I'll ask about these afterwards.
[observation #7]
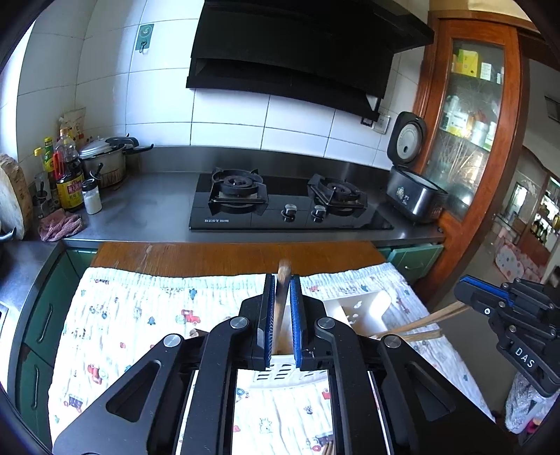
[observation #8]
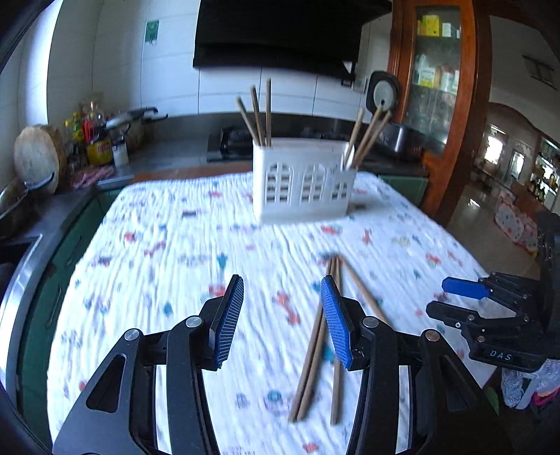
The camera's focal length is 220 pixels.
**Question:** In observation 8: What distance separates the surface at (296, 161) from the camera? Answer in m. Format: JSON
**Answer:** {"result_m": 0.333}

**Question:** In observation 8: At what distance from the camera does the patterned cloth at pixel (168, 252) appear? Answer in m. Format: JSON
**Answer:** {"result_m": 0.309}

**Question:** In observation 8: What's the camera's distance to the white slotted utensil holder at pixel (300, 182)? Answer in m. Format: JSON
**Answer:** {"result_m": 0.358}

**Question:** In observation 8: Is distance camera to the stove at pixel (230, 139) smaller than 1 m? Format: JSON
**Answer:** {"result": true}

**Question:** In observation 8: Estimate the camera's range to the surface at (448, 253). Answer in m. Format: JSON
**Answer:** {"result_m": 0.359}

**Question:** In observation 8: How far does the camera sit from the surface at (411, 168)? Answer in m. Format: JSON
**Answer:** {"result_m": 0.946}

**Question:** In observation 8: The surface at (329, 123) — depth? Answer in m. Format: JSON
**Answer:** {"result_m": 1.199}

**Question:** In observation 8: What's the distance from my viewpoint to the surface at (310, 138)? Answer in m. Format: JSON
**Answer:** {"result_m": 1.013}

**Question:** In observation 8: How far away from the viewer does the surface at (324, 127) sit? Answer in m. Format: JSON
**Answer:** {"result_m": 1.204}

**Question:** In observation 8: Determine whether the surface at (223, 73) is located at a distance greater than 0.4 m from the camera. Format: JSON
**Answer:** {"result": true}

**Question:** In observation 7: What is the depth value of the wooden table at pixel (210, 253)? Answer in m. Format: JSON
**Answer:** {"result_m": 0.478}

